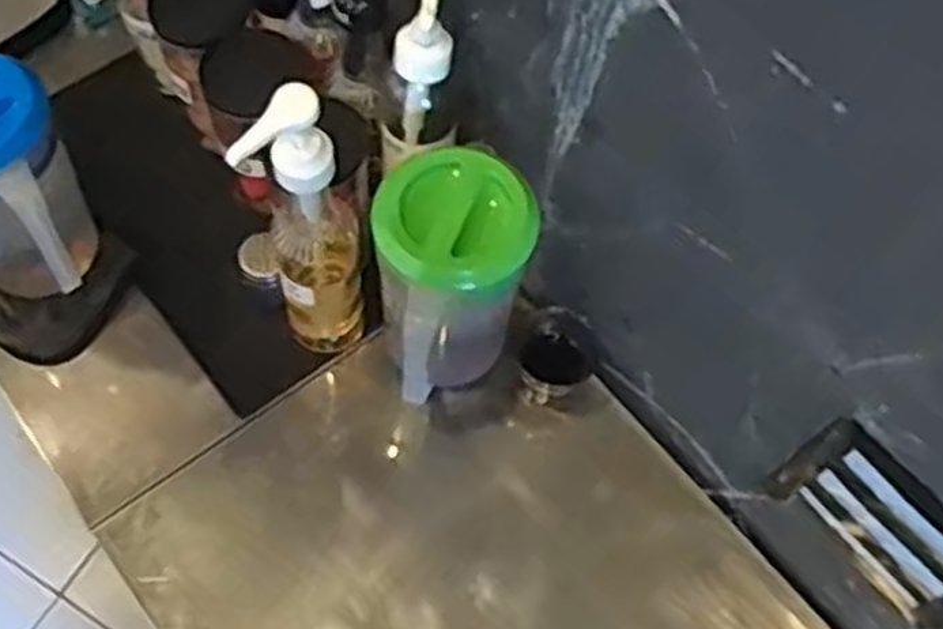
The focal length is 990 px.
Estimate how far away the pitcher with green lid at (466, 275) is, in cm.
84.6
